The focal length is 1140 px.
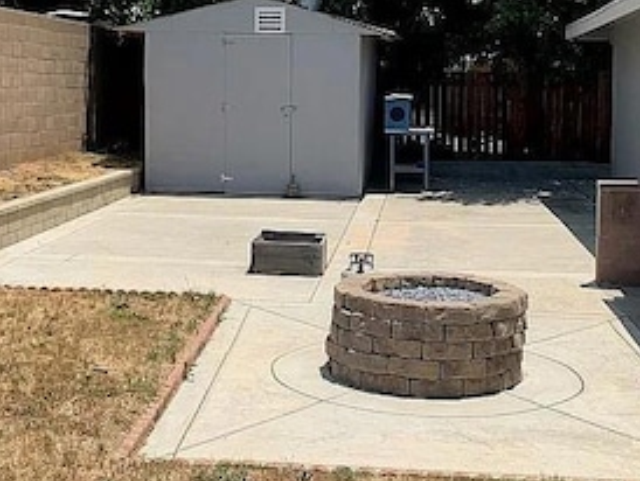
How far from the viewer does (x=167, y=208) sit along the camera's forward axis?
46.4 feet

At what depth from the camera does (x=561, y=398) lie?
609 centimetres

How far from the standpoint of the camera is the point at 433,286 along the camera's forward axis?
6.95 m

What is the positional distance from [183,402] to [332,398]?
772 mm

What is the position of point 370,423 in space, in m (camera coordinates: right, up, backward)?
(0.24, -0.87, -5.56)

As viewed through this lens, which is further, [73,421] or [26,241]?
[26,241]

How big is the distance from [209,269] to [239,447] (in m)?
4.73

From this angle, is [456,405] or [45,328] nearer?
[456,405]

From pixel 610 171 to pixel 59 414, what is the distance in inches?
583

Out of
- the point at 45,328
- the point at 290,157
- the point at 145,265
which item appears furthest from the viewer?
the point at 290,157

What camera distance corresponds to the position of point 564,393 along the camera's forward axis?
6179 mm

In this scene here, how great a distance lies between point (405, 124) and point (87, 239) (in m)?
6.14

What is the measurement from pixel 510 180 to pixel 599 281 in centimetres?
913

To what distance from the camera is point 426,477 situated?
480 centimetres

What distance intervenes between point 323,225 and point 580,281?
4.10 meters

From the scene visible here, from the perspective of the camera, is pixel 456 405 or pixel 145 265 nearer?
pixel 456 405

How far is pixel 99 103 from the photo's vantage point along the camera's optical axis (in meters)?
18.5

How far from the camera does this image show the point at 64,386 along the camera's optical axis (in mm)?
5891

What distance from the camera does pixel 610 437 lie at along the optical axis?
17.8 ft

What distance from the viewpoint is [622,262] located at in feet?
30.6

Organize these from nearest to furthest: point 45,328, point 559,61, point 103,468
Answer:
point 103,468
point 45,328
point 559,61

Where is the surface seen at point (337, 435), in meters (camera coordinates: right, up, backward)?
(0.08, -0.90, -5.37)

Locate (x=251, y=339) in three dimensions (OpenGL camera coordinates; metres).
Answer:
(-0.44, -0.62, -7.28)
